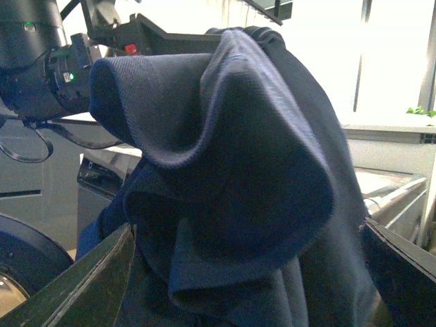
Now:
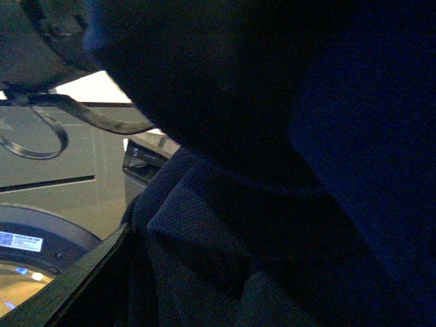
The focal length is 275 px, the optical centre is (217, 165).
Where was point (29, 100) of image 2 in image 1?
[36, 126]
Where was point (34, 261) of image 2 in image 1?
out of view
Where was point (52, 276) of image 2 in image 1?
[4, 275]
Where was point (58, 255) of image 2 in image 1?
[10, 254]
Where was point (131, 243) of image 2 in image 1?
on the gripper
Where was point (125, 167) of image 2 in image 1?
[80, 178]
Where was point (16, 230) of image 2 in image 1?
out of view
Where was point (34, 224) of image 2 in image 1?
out of view
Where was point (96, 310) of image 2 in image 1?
on the gripper
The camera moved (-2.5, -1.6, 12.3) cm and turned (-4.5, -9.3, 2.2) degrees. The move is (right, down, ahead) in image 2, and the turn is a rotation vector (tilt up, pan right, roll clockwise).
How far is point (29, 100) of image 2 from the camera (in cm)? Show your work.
Same point in image 1: (36, 126)
Lens distortion: small
With the camera's turn undone = (36, 126) rotated by (4.5, 9.3, -2.2) degrees = (91, 114)
Disparity in x = 91 - 29 = 62 px
Pixels from centre = 91 - 217 = -126 px
Depth = (focal length * move right - pixels from centre * move ahead) / disparity = (275 * (-2.5) - (-126) * 12.3) / 62 = (-687.5 - (-1549.8)) / 62 = 862.3 / 62 = 13.9 cm
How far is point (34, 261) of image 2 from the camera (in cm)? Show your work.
Same point in image 1: out of view, so can't triangulate
Depth by eye ≈ 48.2 cm
